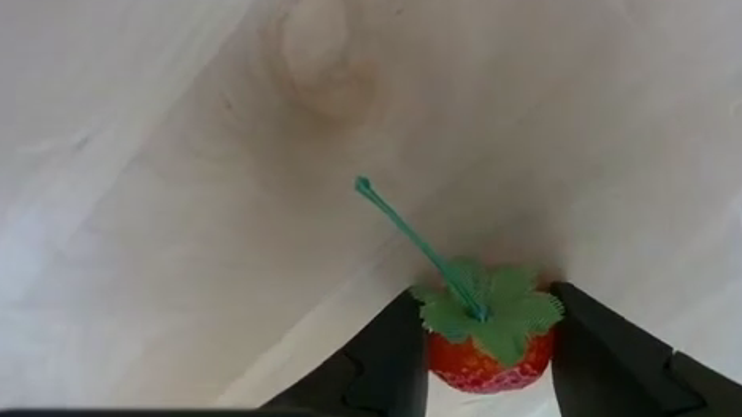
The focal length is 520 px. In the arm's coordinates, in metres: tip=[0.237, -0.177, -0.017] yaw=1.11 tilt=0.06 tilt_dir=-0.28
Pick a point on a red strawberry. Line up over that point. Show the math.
Red strawberry: pixel (462, 363)
Spot straight below the gripper: (473, 306)
Error right in the image ~ -0.004 m
Error up in the image ~ 0.001 m
Image right, in the arm's axes = (cos(yaw), sin(yaw)) = (cos(1.11), sin(1.11)) = (0.445, 0.896)
Image up, in the arm's axes = (-sin(yaw), cos(yaw)) = (-0.896, 0.445)
Move = error right * image right + error up * image up = -0.004 * (0.445, 0.896) + 0.001 * (-0.896, 0.445) = (-0.003, -0.003) m
New position = tip + move = (0.237, -0.177) + (-0.003, -0.003) = (0.234, -0.180) m
Distance to move = sqrt((-0.003)**2 + (-0.003)**2) = 0.004 m
Already lined up (within 0.02 m)? 0.004 < 0.02, so yes
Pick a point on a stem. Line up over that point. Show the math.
Stem: pixel (479, 313)
Spot straight below the gripper: (473, 306)
Error right in the image ~ -0.001 m
Error up in the image ~ 0.009 m
Image right, in the arm's axes = (cos(yaw), sin(yaw)) = (cos(1.11), sin(1.11)) = (0.445, 0.896)
Image up, in the arm's axes = (-sin(yaw), cos(yaw)) = (-0.896, 0.445)
Move = error right * image right + error up * image up = -0.001 * (0.445, 0.896) + 0.009 * (-0.896, 0.445) = (-0.009, 0.003) m
New position = tip + move = (0.237, -0.177) + (-0.009, 0.003) = (0.228, -0.174) m
Distance to move = sqrt((-0.009)**2 + 0.003**2) = 0.009 m
Already lined up (within 0.02 m)? 0.009 < 0.02, so yes
